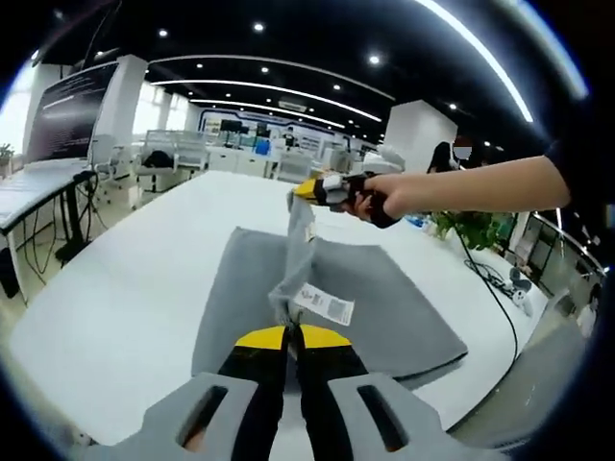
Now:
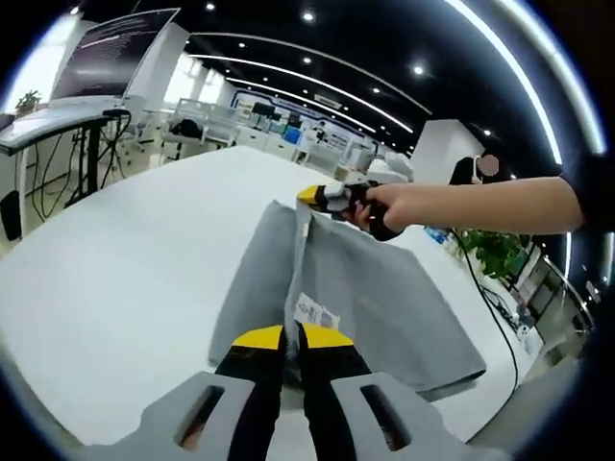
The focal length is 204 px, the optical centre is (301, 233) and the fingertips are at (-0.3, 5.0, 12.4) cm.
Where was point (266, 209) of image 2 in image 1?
[232, 237]
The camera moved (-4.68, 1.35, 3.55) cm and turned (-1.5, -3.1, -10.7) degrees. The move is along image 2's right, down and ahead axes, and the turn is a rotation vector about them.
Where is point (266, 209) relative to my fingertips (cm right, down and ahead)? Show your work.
Match in image 1: (232, 237)
Lens distortion: too large to triangulate
Depth ≈ 36.8 cm
Right of the camera = (x − centre x) × depth ÷ focal length = (266 − 301) × 36.8 ÷ 204 = -6.3 cm
Down from the camera = (y − centre y) × depth ÷ focal length = (209 − 233) × 36.8 ÷ 204 = -4.3 cm
From the fingertips = (right, down, depth) − fingertips = (-6.3, -4.3, 36.8) − (-0.3, 5.0, 12.4) = (-6.0, -9.3, 24.4) cm
Between the fingers? no
